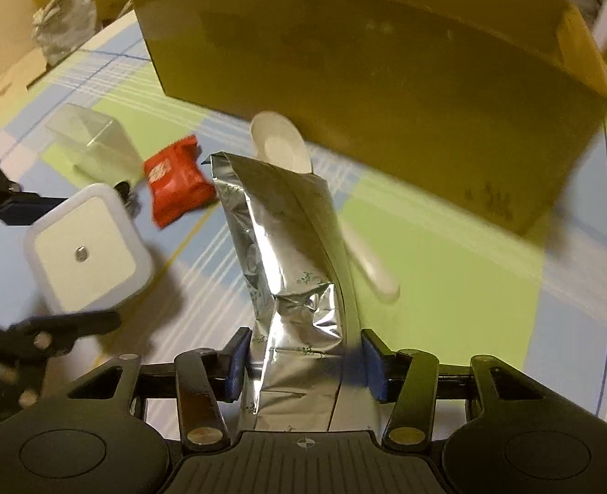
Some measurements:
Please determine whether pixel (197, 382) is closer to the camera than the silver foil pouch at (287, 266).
yep
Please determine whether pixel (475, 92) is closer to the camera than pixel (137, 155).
yep
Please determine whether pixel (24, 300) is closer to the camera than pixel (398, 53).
nope
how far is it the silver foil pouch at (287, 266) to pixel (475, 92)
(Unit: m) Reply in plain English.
Taking depth into account, the silver foil pouch at (287, 266) and pixel (475, 92) are 0.130 metres apart.
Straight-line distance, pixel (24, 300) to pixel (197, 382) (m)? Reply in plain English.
The 3D distance between pixel (24, 300) and pixel (197, 382) comes to 0.217 metres.
